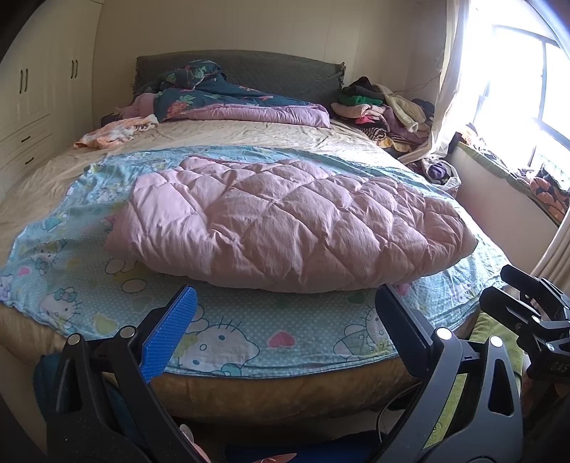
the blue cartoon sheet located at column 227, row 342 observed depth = 8.8 in.
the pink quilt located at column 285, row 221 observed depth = 9.8 in.
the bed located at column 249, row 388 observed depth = 7.7 in.
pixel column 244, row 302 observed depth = 10.5 in.
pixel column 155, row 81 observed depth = 48.8 in.
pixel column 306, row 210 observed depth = 10.3 in.
